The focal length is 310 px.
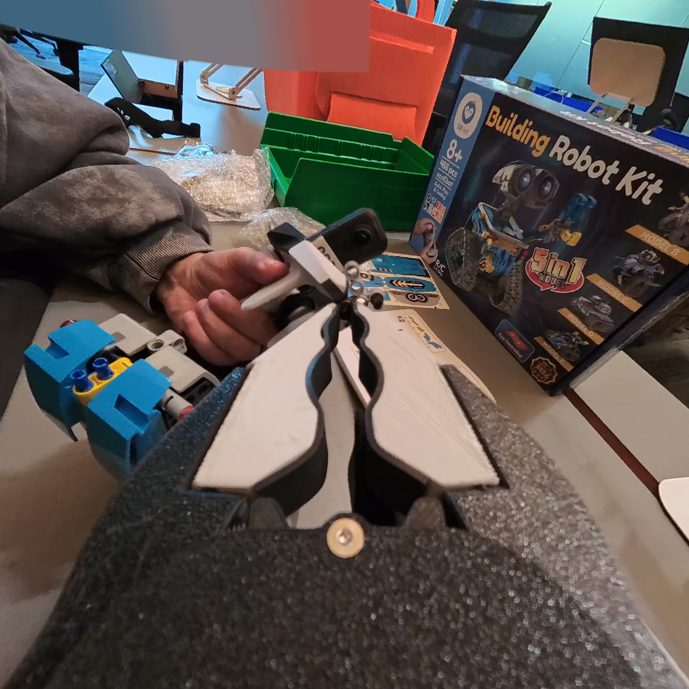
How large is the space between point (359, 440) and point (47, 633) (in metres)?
0.226

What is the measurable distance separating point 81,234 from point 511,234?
418mm

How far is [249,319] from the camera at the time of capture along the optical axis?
225 millimetres

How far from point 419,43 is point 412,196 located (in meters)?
0.290

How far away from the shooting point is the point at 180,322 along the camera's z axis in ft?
0.851

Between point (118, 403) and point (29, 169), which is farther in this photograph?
point (29, 169)

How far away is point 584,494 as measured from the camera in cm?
27.4

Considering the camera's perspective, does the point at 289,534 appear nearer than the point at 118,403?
Yes

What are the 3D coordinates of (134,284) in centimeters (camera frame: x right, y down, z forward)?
(-19.0, -5.5, 28.7)

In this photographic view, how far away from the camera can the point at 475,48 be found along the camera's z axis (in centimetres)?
104.0

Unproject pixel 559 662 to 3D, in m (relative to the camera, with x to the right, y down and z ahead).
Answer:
(0.027, 0.040, 0.040)

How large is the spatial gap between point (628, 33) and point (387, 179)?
172.8cm

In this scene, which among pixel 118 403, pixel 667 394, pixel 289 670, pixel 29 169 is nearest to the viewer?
pixel 289 670

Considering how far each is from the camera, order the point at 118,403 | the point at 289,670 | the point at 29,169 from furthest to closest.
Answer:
the point at 29,169 → the point at 118,403 → the point at 289,670

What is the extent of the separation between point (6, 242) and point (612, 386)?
0.642m

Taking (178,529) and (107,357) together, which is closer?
(178,529)

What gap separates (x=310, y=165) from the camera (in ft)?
1.338

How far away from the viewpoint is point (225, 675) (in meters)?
0.040

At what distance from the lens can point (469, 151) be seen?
37.8cm

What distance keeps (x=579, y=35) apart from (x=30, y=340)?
17.766 feet

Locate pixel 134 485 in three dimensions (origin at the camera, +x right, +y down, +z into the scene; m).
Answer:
(-0.042, 0.028, 0.065)

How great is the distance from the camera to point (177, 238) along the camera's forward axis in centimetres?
28.4

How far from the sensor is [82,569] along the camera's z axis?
53mm
